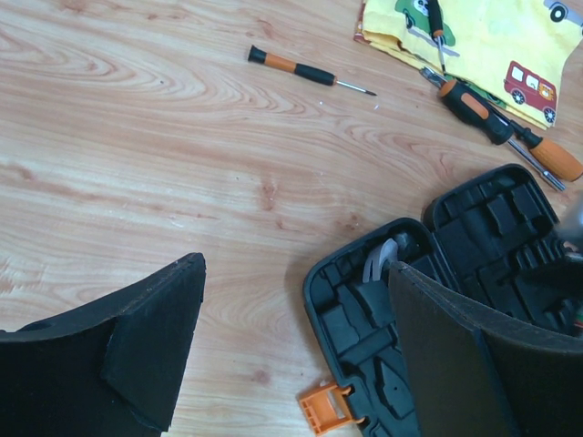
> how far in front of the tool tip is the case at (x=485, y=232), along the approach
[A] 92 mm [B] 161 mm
[B]
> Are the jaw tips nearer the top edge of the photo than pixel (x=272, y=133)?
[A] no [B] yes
[A]
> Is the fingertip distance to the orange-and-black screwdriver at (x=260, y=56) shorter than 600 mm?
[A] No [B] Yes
[B]
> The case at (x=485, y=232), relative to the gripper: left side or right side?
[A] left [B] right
[B]
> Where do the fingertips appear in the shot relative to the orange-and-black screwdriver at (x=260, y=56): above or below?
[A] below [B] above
[A]
